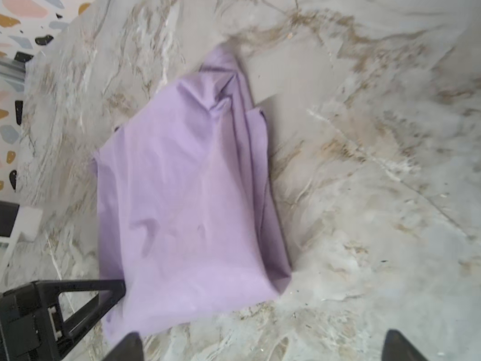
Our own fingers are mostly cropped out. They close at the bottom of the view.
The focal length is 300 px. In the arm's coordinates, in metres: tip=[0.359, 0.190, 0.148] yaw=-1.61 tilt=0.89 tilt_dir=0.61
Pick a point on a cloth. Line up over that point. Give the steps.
Cloth: pixel (189, 232)
Where the gripper would land: (379, 291)
Gap right in the picture ≈ -0.139 m
Gap up in the picture ≈ 0.038 m
Picture right, in the arm's axes = (cos(yaw), sin(yaw)) = (cos(-1.61), sin(-1.61)) = (-0.039, -0.999)
Picture up, in the arm's axes = (-sin(yaw), cos(yaw)) = (0.999, -0.039)
Move = gap right * picture right + gap up * picture up = -0.139 * (-0.039, -0.999) + 0.038 * (0.999, -0.039) = (0.043, 0.137) m
Goal = tip + move = (0.359, 0.190) + (0.043, 0.137) = (0.402, 0.327) m
Distance to move = sqrt(0.043^2 + 0.137^2) = 0.144 m
Lined up to begin with (within 0.02 m)? 0.144 >= 0.02, so no
